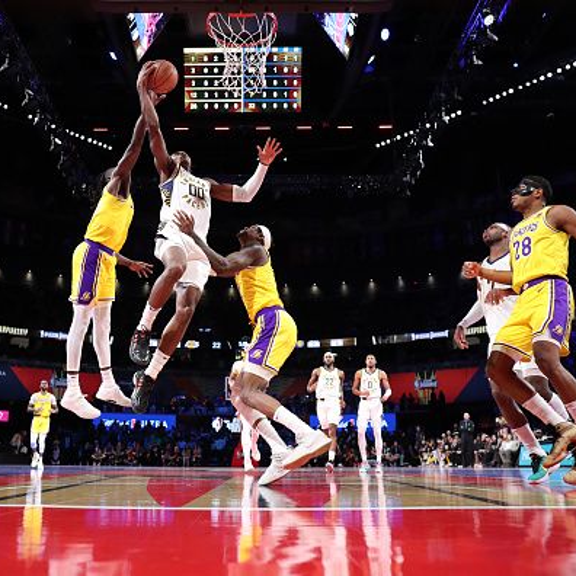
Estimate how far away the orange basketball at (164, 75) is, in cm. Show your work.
Endpoints: (163, 59), (163, 95)
Real size ≈ 29.6 cm
Apparent size = 95 - 59 = 36 px
Focal length ≈ 650 px
Distance = focal length · real size / apparent size = 650 · 29.6 / 36 = 534.4 cm
